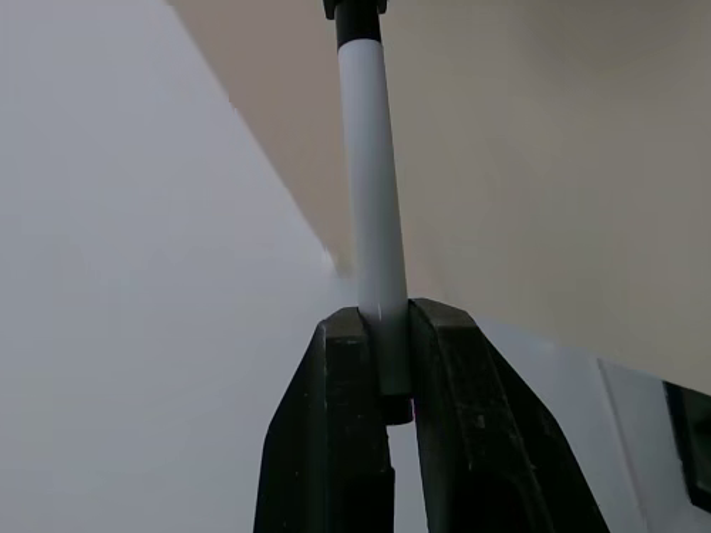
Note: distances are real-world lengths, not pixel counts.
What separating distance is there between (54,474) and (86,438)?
0.04m

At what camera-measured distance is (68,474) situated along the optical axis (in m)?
0.56

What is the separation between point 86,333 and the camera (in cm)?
56.0

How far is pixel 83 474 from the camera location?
57.4 cm

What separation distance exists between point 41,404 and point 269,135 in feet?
1.20

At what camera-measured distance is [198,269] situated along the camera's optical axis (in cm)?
63.3

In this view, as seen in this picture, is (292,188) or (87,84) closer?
(87,84)

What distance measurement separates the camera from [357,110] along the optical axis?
101 mm

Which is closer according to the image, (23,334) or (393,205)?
(393,205)

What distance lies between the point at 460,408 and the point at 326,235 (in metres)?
0.67

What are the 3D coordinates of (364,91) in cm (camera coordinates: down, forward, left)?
(-3.2, 10.2, -0.2)

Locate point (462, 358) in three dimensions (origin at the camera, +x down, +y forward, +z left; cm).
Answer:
(1.3, 7.7, -1.4)

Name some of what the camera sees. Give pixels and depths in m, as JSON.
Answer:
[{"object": "black-capped marker", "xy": [373, 172], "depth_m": 0.099}]

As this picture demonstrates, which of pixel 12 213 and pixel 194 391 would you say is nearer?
pixel 12 213

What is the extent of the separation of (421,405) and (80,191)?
0.54 meters

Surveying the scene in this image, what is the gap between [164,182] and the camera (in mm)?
591

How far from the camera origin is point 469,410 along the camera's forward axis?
69 millimetres

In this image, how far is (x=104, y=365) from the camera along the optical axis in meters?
0.57
